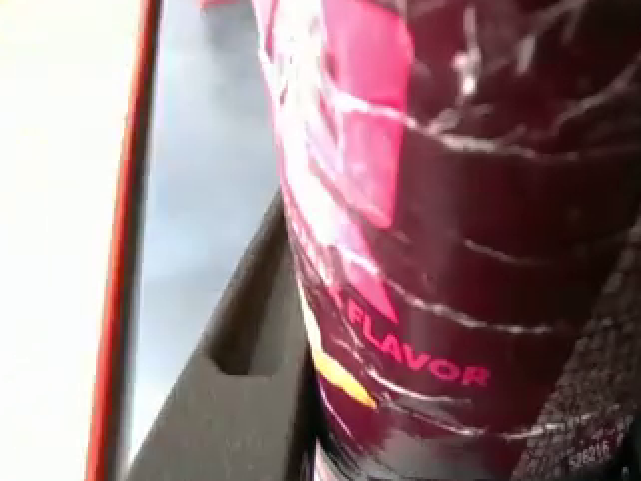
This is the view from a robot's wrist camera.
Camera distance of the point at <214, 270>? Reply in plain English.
The distance between the camera and the point at <214, 270> comes out to 260 mm.

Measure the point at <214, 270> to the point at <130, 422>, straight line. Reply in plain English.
A straight line from the point at <214, 270> to the point at <130, 422> would be 63 mm long.

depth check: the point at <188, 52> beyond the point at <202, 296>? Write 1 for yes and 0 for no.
1

